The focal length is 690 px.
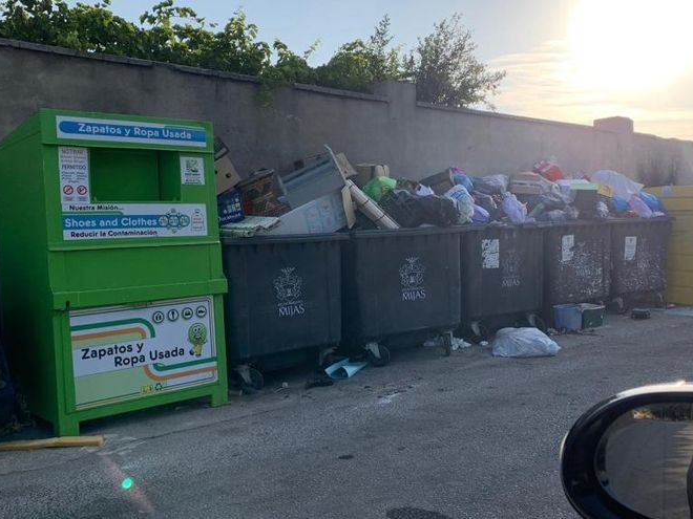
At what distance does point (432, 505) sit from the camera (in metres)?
3.66

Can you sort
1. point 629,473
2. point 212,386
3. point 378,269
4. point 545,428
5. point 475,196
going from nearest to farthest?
point 629,473 → point 545,428 → point 212,386 → point 378,269 → point 475,196

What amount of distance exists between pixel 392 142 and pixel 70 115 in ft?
20.6

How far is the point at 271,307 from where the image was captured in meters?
6.42

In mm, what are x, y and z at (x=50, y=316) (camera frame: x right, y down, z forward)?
(-2118, 407, 5111)

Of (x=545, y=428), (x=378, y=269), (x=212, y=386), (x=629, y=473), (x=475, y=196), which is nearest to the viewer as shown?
(x=629, y=473)

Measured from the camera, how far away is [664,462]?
195cm

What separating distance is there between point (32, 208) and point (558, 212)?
6.58 metres

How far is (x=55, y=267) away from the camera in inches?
200

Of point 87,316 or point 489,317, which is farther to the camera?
point 489,317

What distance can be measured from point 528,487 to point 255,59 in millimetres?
6967

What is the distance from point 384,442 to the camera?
15.6ft

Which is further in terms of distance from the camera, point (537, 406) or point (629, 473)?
point (537, 406)

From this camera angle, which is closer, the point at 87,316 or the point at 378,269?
the point at 87,316

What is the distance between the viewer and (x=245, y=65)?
361 inches

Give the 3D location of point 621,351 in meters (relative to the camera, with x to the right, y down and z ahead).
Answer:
(3.06, 1.03, 7.53)

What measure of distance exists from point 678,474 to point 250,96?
307 inches

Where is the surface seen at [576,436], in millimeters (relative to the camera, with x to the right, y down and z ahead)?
(637, 491, 1874)

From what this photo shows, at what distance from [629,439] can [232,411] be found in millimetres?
4297

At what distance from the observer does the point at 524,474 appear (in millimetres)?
4054

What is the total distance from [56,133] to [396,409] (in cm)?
330

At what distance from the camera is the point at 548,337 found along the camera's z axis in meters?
8.10

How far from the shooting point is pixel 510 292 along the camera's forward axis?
843cm
